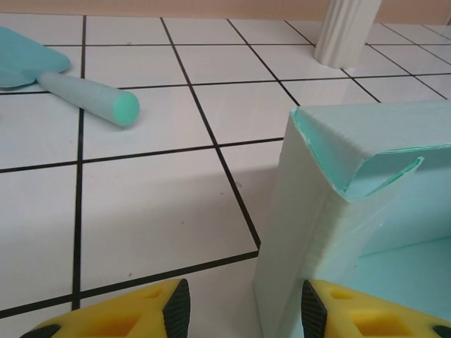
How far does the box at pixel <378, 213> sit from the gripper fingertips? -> approx. 0.049 metres
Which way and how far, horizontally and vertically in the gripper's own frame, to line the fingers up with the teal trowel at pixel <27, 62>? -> 0.198 metres to the left, 0.051 metres up
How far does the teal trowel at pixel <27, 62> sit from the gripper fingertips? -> approx. 0.303 metres
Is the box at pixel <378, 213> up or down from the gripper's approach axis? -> up
